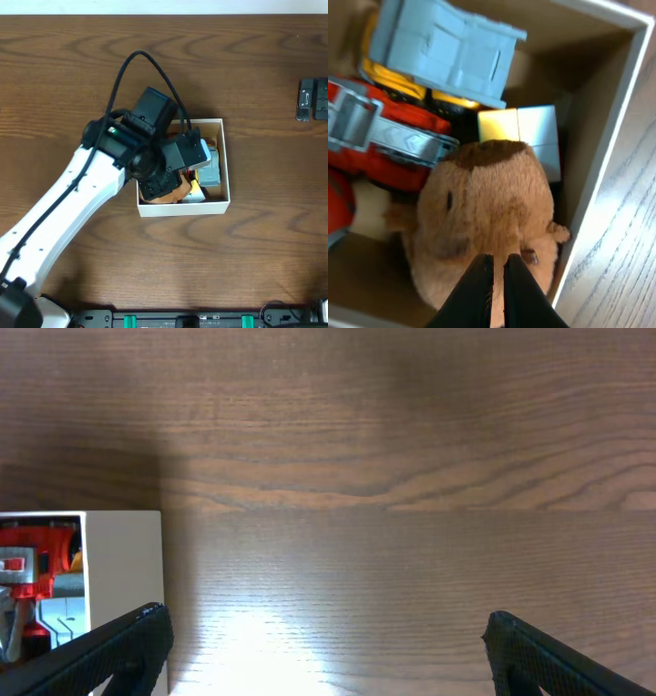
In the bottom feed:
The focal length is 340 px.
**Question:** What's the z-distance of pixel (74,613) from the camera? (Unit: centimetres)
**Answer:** About 25.5 cm.

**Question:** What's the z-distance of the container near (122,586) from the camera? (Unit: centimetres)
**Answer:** About 25.5 cm.

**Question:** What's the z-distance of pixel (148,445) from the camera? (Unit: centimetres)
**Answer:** About 33.1 cm.

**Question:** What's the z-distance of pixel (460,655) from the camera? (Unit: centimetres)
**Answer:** About 32.3 cm.

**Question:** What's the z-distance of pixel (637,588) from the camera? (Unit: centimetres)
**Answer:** About 32.0 cm.

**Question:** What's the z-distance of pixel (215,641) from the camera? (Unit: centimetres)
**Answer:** About 32.9 cm.

